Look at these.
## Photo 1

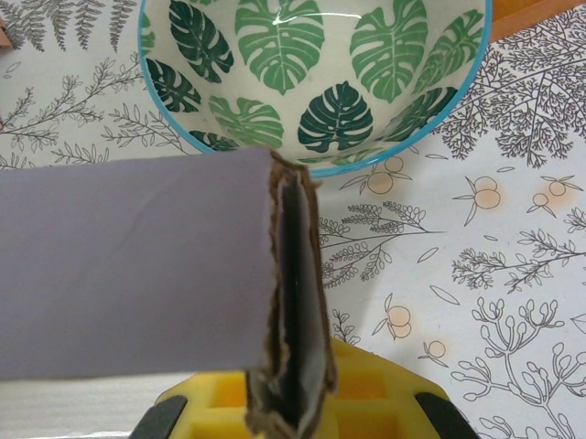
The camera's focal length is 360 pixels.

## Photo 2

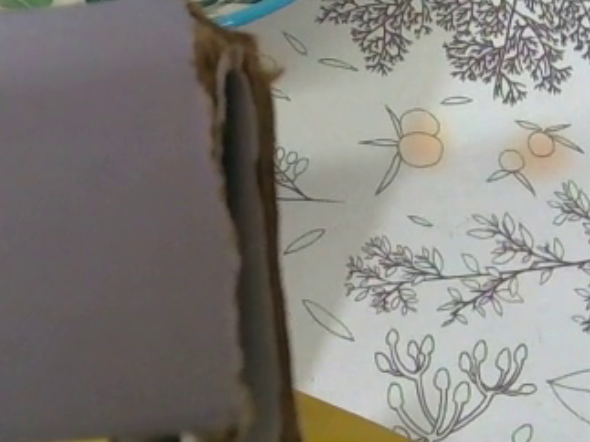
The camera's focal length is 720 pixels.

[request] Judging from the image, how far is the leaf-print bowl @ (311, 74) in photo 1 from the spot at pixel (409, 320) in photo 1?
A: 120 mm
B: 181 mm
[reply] A
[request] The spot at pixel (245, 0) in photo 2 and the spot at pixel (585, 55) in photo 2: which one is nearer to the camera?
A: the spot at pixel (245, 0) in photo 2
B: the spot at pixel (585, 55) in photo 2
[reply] A
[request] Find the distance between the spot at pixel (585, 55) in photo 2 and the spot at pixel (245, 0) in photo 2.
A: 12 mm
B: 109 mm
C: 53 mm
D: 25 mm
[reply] B
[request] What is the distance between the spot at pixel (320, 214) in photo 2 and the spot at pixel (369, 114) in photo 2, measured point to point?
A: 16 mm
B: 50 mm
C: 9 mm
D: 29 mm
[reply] D
